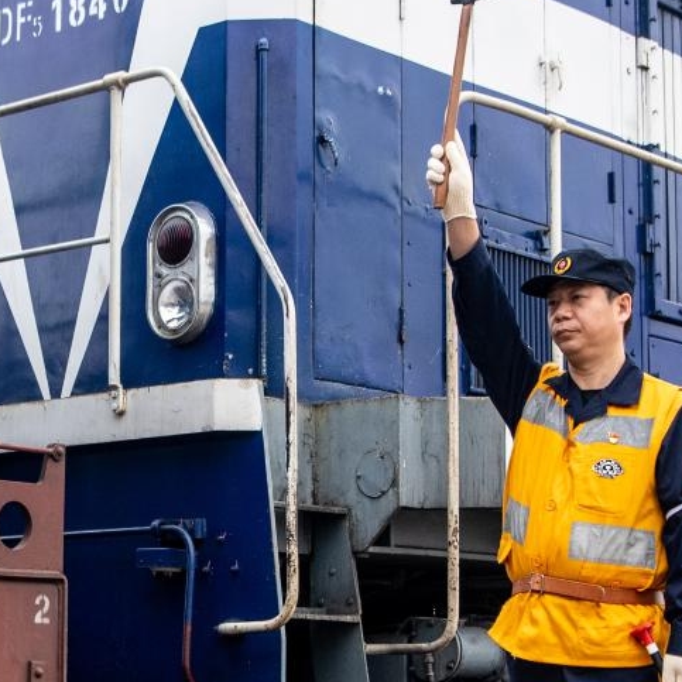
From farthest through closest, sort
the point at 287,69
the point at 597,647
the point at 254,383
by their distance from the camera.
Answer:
the point at 287,69
the point at 254,383
the point at 597,647

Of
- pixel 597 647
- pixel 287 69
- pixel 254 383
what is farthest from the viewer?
pixel 287 69

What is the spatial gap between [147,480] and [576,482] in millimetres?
1713

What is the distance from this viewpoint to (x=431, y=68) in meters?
6.11

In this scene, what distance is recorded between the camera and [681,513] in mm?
3560

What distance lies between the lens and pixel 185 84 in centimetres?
570

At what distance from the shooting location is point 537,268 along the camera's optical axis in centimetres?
633

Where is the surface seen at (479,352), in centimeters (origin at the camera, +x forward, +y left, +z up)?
(389, -30, -2)

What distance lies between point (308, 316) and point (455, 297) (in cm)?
170

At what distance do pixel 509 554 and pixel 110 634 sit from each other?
170 cm

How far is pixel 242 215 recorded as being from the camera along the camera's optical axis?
484 cm

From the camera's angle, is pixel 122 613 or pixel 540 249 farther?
pixel 540 249

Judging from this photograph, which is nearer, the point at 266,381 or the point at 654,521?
the point at 654,521

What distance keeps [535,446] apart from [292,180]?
6.75ft

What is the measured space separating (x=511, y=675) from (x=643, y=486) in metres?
0.49

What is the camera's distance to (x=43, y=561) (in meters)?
4.20

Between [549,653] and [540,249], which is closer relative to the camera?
[549,653]

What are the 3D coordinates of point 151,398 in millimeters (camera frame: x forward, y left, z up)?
(4893, 512, -157)

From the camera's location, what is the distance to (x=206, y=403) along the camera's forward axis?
4.75 m

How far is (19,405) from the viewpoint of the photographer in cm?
527

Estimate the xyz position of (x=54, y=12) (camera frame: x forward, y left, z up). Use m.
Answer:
(6.16, 0.96, 1.10)

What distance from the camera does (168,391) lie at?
4855mm

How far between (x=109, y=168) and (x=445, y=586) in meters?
1.63
